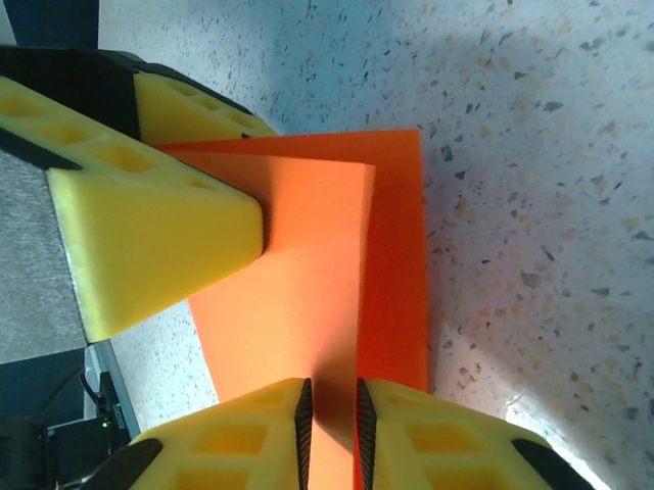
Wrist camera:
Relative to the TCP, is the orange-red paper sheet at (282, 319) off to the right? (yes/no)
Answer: no
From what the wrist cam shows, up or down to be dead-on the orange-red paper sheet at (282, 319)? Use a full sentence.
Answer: In the camera picture, the jaws need to travel toward the orange-red paper sheet at (282, 319) by going up.
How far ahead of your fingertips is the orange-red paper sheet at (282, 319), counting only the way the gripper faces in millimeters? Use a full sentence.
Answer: Ignoring sideways offset, the orange-red paper sheet at (282, 319) is ahead of the fingertips along the gripper's pointing direction by 13 mm.
